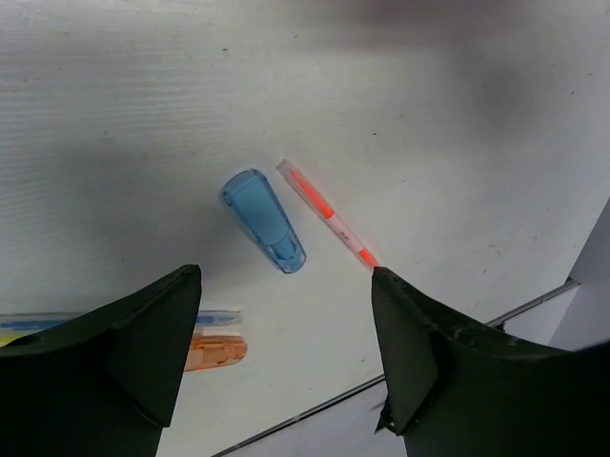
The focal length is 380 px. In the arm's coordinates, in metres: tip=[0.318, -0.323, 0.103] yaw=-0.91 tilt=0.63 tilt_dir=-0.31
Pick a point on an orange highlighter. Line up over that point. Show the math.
Orange highlighter: at (291, 173)
Where the gripper would land: (211, 193)
Offset right in the picture ≈ 0.049 m
Offset up in the picture ≈ 0.003 m
Picture right, in the arm's axes = (cos(yaw), sin(yaw)) = (cos(-0.91), sin(-0.91)) = (0.614, -0.790)
Picture up, in the arm's axes = (-sin(yaw), cos(yaw)) = (0.790, 0.614)
Move = offset right × picture right + offset up × picture up = 0.049 × (0.614, -0.790) + 0.003 × (0.790, 0.614) = (0.032, -0.037) m
Target = tip + move = (0.318, -0.323) + (0.032, -0.037) = (0.350, -0.360) m
Distance to move = √(0.032² + (-0.037)²) = 0.049 m
Lined up already (within 0.02 m)? 0.049 ≥ 0.02, so no
